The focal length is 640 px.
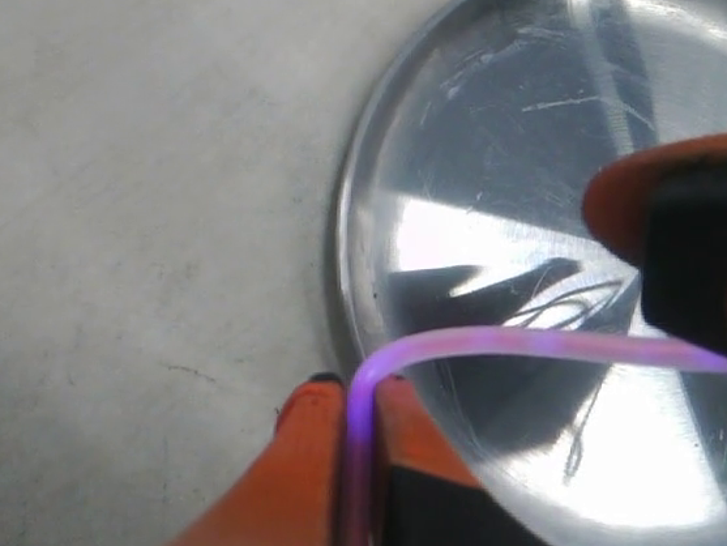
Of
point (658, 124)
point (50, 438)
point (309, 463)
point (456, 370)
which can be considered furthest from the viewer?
point (658, 124)

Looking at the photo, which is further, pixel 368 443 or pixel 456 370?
pixel 456 370

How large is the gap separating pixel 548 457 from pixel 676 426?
0.06 metres

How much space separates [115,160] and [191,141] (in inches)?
1.11

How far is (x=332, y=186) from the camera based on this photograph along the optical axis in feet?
0.82

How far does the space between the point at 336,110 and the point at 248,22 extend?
49 mm

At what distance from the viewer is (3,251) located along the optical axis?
0.23 m

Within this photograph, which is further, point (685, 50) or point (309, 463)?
point (685, 50)

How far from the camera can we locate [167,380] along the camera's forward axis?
23.0 centimetres

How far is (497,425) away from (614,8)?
18.6 cm

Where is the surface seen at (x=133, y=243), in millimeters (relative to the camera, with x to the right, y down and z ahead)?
(-84, -11, 234)

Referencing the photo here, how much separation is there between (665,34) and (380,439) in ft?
0.87

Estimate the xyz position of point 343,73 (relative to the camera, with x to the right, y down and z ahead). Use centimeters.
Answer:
(-0.8, -8.1, 25.7)

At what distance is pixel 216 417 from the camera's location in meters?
0.23

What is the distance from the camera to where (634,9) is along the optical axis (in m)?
0.28

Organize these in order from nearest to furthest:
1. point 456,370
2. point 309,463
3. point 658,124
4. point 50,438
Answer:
point 309,463 < point 50,438 < point 456,370 < point 658,124

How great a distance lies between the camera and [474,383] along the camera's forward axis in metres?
0.25

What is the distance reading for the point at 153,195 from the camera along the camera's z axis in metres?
0.24

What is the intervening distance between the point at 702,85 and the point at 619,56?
0.04m

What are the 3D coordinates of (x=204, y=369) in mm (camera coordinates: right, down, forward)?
(-57, 35, 233)

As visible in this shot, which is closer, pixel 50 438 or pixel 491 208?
pixel 50 438

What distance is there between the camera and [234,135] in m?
0.25

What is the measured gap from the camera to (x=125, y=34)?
244 mm
